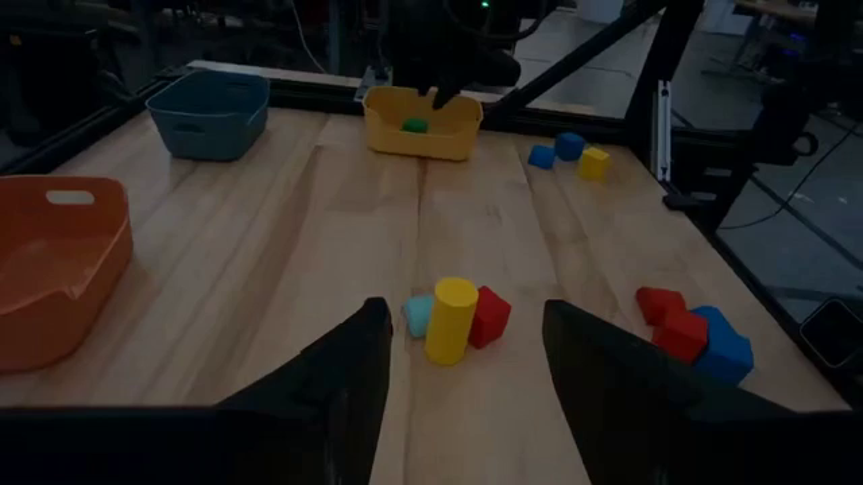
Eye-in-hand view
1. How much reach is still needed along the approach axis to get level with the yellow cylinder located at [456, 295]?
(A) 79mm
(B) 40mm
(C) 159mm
C
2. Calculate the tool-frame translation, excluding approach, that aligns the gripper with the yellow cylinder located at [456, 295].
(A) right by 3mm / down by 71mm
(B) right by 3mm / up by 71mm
A
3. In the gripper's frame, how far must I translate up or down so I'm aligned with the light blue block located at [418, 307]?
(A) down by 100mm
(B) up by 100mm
A
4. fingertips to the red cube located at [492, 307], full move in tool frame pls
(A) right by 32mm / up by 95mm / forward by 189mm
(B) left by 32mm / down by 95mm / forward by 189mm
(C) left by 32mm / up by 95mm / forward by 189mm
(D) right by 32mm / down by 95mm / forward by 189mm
D
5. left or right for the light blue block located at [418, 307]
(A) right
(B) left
B
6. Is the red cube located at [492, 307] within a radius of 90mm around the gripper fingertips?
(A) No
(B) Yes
A
